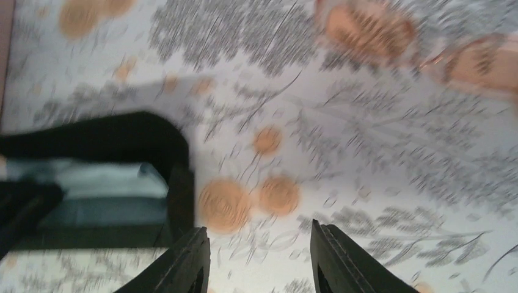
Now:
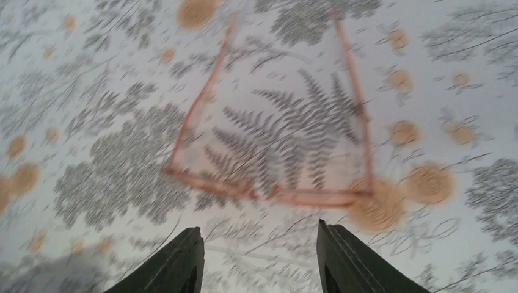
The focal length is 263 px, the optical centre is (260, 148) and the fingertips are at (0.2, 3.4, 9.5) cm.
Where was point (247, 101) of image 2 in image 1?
out of view
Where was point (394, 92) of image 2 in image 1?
out of view
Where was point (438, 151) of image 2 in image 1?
out of view
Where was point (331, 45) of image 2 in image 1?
out of view
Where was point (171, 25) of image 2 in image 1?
out of view
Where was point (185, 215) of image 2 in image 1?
[306, 73]
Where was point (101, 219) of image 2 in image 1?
[202, 59]
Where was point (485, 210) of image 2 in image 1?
out of view
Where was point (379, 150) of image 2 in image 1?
out of view
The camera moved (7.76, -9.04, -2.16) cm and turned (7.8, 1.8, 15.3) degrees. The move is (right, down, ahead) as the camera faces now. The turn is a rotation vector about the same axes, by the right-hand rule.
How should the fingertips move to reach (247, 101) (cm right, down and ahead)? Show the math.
In image 1: out of view, so can't triangulate
Depth by eye ≈ 22.7 cm
Right of the camera = (x - centre x) * depth / focal length = (247 - 260) * 22.7 / 263 = -1.1 cm
Down from the camera = (y - centre y) * depth / focal length = (101 - 148) * 22.7 / 263 = -4.1 cm
Offset = (right, down, depth) - fingertips = (-1.1, -4.1, 22.7) - (0.2, 3.4, 9.5) = (-1.3, -7.5, 13.2) cm
Would closing now pinch that exact spot? no
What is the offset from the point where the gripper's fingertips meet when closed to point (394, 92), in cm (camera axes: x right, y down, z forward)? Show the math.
In image 1: out of view, so can't triangulate
Depth by eye ≈ 20.1 cm
Right of the camera ≈ 10.4 cm
Down from the camera ≈ -4.4 cm
Offset = (right, down, depth) - fingertips = (10.4, -4.4, 20.1) - (0.2, 3.4, 9.5) = (10.2, -7.8, 10.6) cm
Would closing now pinch that exact spot? no
